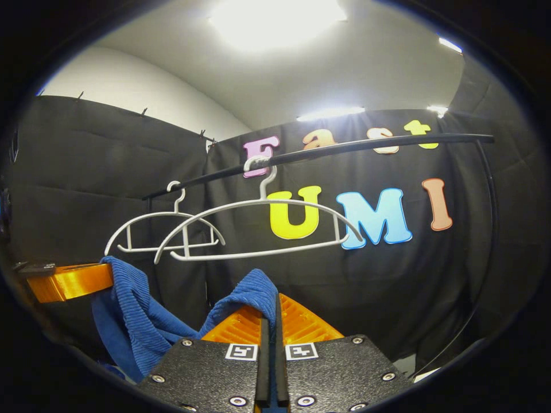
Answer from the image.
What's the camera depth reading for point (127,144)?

About 0.75 metres

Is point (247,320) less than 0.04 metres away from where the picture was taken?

No

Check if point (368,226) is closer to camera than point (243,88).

Yes

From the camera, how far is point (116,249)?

About 0.61 metres

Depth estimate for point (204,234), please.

About 1.18 metres

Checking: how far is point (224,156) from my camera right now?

About 1.32 metres

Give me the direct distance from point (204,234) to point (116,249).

About 0.63 metres

